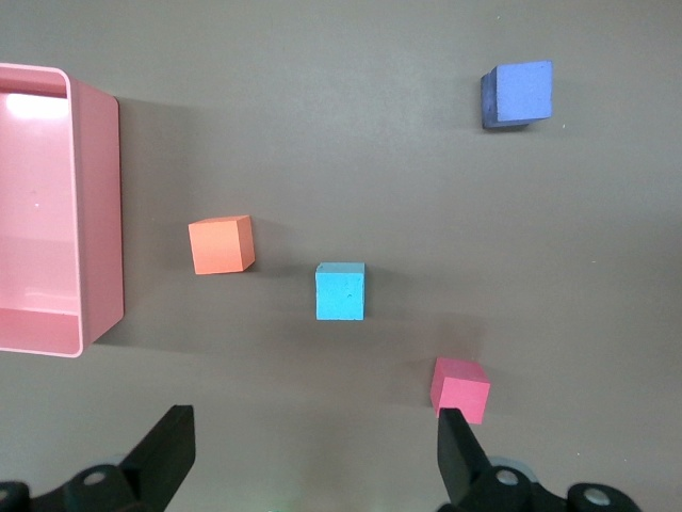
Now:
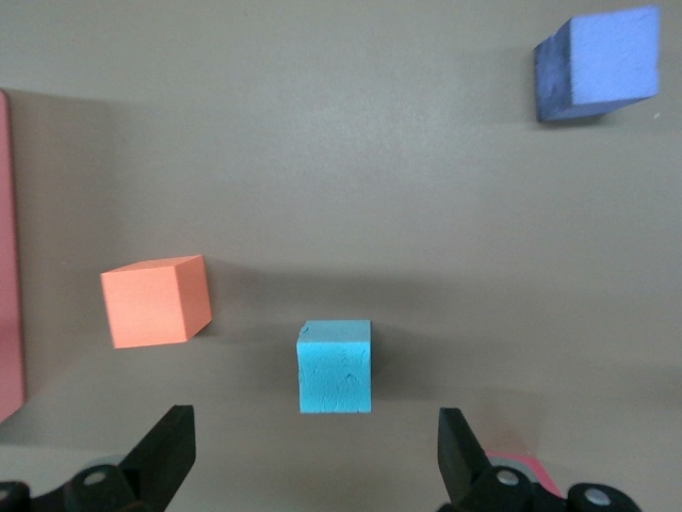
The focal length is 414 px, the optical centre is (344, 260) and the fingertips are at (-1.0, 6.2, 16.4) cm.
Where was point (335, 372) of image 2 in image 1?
[340, 292]
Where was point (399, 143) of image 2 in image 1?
[387, 141]
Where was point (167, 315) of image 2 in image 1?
[230, 253]
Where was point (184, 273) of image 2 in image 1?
[241, 226]
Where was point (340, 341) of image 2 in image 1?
[344, 273]
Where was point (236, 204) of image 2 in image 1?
[274, 180]
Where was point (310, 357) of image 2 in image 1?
[324, 282]
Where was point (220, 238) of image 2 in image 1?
[262, 203]
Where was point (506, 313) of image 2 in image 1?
[458, 261]
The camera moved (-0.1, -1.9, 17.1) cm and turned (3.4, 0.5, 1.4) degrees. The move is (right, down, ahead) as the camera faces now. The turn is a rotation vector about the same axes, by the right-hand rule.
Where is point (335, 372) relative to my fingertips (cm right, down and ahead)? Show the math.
Match in image 1: (340, 292)
Lens distortion: small
Without the rotation = (340, 292) rotated by (-3.4, -0.5, -1.4) degrees = (337, 317)
Disparity in y = 317 - 372 = -55 px
Pixels from centre = 317 - 260 = 57 px
Depth = (focal length * move down - pixels from centre * move ahead) / disparity = (414 * (-1.9) - 57 * 17.1) / (-55) = (-786.6 - 974.7) / (-55) = -1761.3 / (-55) = 32.0 cm
Right of the camera = (x - centre x) * depth / focal length = (335 - 344) * 32.0 / 414 = -0.7 cm
Down from the camera = (y - centre y) * depth / focal length = (372 - 260) * 32.0 / 414 = 8.7 cm
Offset = (right, down, depth) - fingertips = (-0.7, 8.7, 32.0) - (-1.0, 6.2, 16.4) = (0.3, 2.5, 15.6) cm
Between the fingers? no
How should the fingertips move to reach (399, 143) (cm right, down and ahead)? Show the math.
Match in image 1: (387, 141)
Lens distortion: small
Without the rotation = (387, 141) rotated by (-3.4, -0.5, -1.4) degrees = (380, 166)
Disparity in y = 166 - 143 = 23 px
Pixels from centre = 166 - 260 = -94 px
Depth = (focal length * move down - pixels from centre * move ahead) / disparity = (414 * (-1.9) - (-94) * 17.1) / 23 = (-786.6 - (-1607.4)) / 23 = 820.8 / 23 = 35.7 cm
Right of the camera = (x - centre x) * depth / focal length = (399 - 344) * 35.7 / 414 = 4.7 cm
Down from the camera = (y - centre y) * depth / focal length = (143 - 260) * 35.7 / 414 = -10.1 cm
Offset = (right, down, depth) - fingertips = (4.7, -10.1, 35.7) - (-1.0, 6.2, 16.4) = (5.7, -16.3, 19.3) cm
Between the fingers? no
